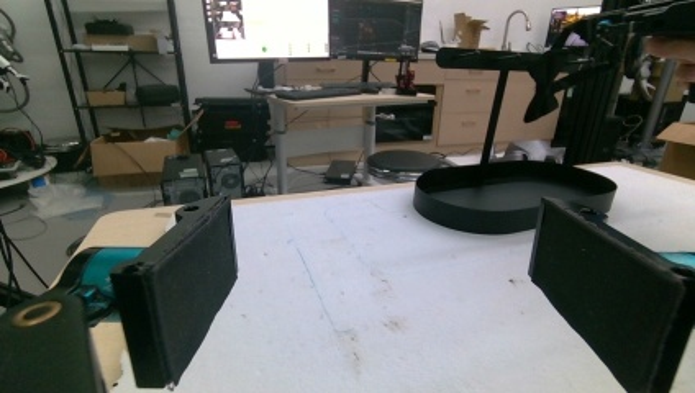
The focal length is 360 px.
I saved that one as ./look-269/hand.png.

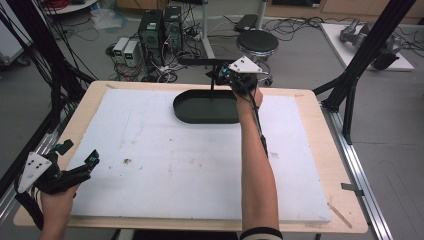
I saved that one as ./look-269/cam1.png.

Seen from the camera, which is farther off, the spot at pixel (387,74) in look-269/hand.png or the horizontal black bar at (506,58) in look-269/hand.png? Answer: the spot at pixel (387,74) in look-269/hand.png
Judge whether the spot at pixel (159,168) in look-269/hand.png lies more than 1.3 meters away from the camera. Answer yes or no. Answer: yes
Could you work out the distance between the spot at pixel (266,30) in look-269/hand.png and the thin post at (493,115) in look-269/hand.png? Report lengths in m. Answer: ~1.41 meters
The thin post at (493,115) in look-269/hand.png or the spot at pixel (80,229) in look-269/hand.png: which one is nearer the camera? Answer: the thin post at (493,115) in look-269/hand.png
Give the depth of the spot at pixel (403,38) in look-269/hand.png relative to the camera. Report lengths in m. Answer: ~1.97 meters
